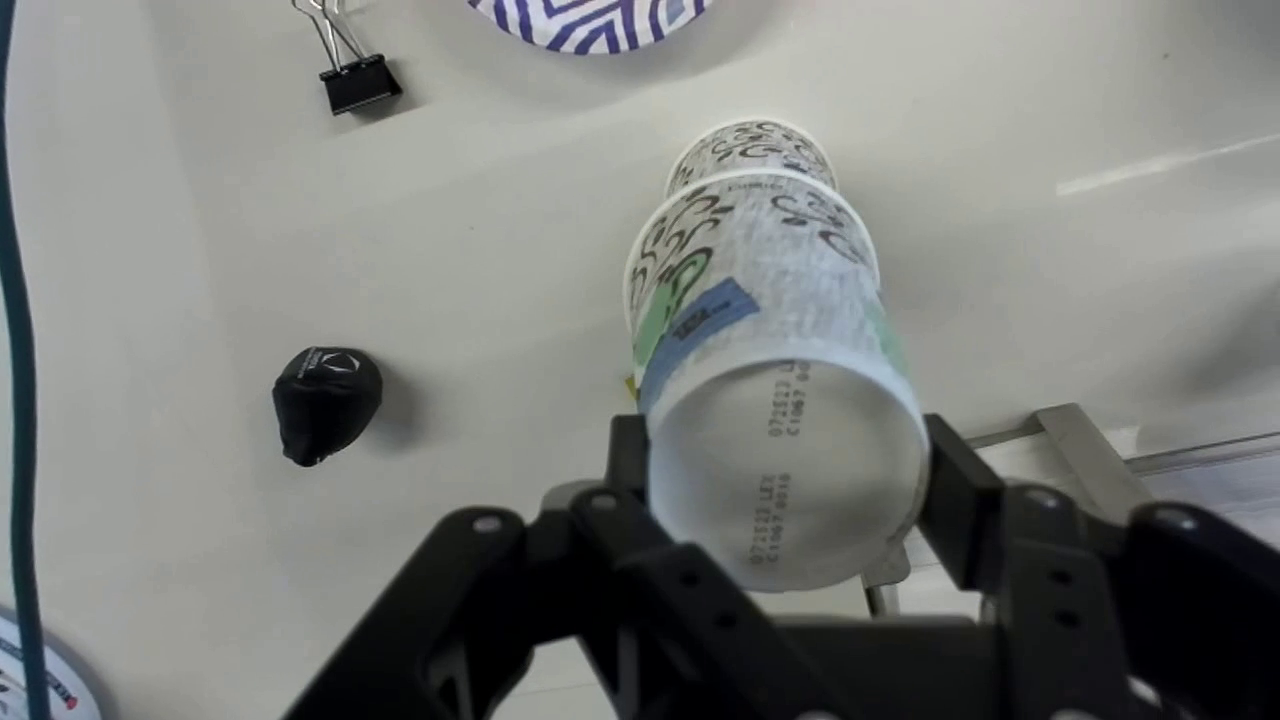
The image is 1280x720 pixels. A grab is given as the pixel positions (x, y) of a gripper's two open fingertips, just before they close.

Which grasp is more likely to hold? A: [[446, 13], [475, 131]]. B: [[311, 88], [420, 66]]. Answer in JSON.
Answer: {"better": "B", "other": "misses"}

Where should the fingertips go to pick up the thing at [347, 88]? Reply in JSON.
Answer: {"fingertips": [[351, 34], [382, 127]]}

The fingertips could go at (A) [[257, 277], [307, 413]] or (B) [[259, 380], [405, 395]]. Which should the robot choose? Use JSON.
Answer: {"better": "B", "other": "finger_hits_object"}

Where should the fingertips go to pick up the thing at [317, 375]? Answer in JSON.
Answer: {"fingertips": [[270, 354], [383, 433]]}

